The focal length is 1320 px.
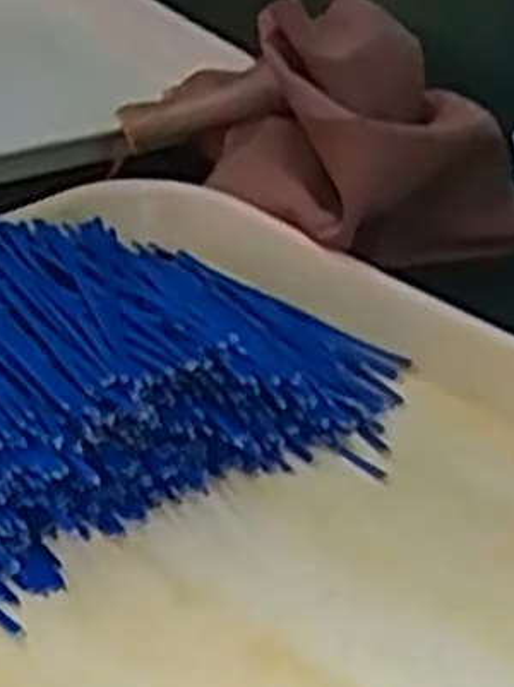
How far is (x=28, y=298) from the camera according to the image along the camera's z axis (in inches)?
14.24

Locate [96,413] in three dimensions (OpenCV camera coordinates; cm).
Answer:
(-4.1, 1.8, 33.1)

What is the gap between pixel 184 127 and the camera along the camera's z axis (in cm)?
51.2

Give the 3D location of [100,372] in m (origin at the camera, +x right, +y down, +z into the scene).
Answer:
(-0.040, 0.007, 0.333)

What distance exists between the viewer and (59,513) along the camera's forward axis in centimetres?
33.2

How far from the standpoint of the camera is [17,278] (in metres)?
0.366

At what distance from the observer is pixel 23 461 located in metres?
0.323

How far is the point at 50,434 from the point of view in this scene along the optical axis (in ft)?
1.074

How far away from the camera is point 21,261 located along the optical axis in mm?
374

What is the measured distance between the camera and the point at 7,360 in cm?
34.7

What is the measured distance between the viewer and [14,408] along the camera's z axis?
332 millimetres
